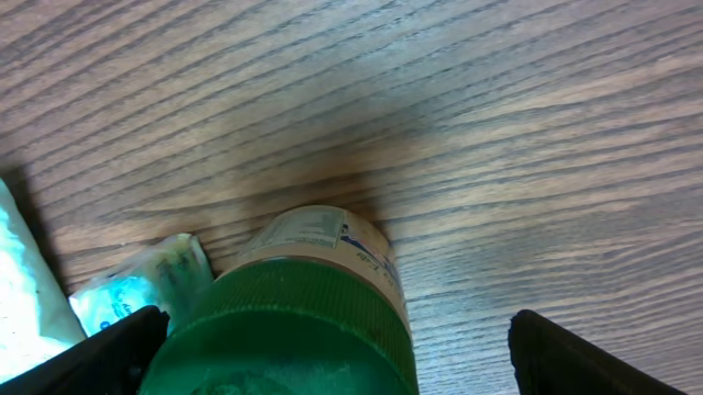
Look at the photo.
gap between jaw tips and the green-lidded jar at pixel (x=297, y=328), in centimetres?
2.8 centimetres.
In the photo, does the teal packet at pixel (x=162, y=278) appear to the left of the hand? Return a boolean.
True
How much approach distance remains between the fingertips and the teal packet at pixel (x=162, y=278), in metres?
0.030 metres.
